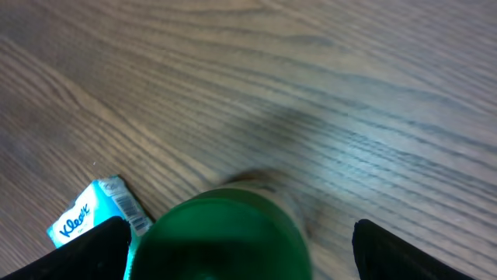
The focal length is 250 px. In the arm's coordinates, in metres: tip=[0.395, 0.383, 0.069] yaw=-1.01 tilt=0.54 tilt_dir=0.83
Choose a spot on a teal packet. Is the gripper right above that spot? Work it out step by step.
Teal packet: at (106, 201)
Going straight down, the gripper lands at: (245, 231)
Offset right in the image ≈ -0.099 m
Offset up in the image ≈ 0.001 m
Image right, in the arm's axes = (cos(yaw), sin(yaw)) = (cos(-1.01), sin(-1.01)) = (0.532, -0.847)
Image up, in the arm's axes = (-sin(yaw), cos(yaw)) = (0.847, 0.532)
Move = offset right * image right + offset up * image up = -0.099 * (0.532, -0.847) + 0.001 * (0.847, 0.532) = (-0.052, 0.084) m
New position = tip + move = (0.395, 0.383) + (-0.052, 0.084) = (0.343, 0.467) m
Length of the move = sqrt((-0.052)^2 + 0.084^2) = 0.099 m
Lined up (within 0.02 m)? 0.099 >= 0.02, so no
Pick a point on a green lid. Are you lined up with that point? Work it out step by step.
Green lid: at (227, 236)
Going straight down, the gripper lands at: (245, 231)
Offset right in the image ≈ -0.004 m
Offset up in the image ≈ 0.001 m
Image right, in the arm's axes = (cos(yaw), sin(yaw)) = (cos(-1.01), sin(-1.01)) = (0.532, -0.847)
Image up, in the arm's axes = (-sin(yaw), cos(yaw)) = (0.847, 0.532)
Move = offset right * image right + offset up * image up = -0.004 * (0.532, -0.847) + 0.001 * (0.847, 0.532) = (-0.001, 0.004) m
New position = tip + move = (0.395, 0.383) + (-0.001, 0.004) = (0.394, 0.387) m
Length of the move = sqrt((-0.001)^2 + 0.004^2) = 0.004 m
Lined up (within 0.02 m)? 0.004 < 0.02, so yes
